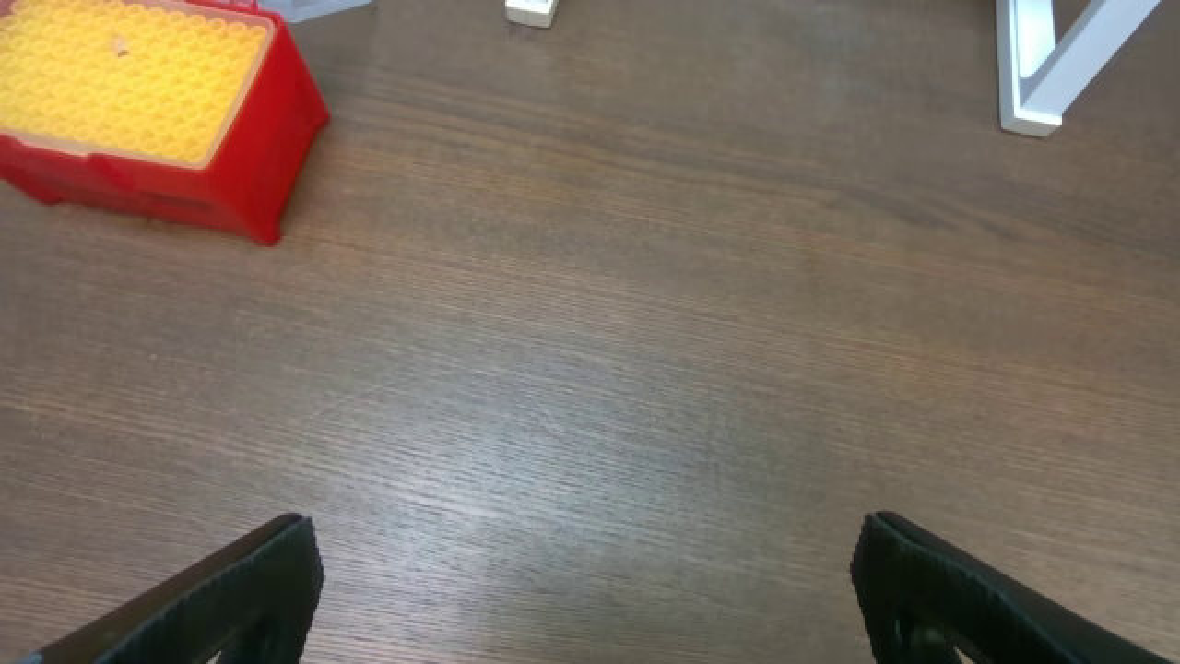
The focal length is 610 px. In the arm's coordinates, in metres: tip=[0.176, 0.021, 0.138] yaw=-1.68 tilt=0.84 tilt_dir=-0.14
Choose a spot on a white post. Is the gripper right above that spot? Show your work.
White post: at (1051, 71)
Going straight down, the gripper lands at: (573, 541)
Gap right in the picture ≈ 0.236 m
Gap up in the picture ≈ 0.232 m
Picture right, in the arm's axes = (cos(yaw), sin(yaw)) = (cos(-1.68), sin(-1.68)) = (-0.109, -0.994)
Picture up, in the arm's axes = (-sin(yaw), cos(yaw)) = (0.994, -0.109)
Move = gap right * picture right + gap up * picture up = 0.236 * (-0.109, -0.994) + 0.232 * (0.994, -0.109) = (0.205, -0.260) m
Goal = tip + move = (0.176, 0.021) + (0.205, -0.260) = (0.381, -0.239) m
Distance to move = sqrt(0.205^2 + (-0.260)^2) = 0.331 m
Lined up (within 0.02 m)? 0.331 >= 0.02, so no
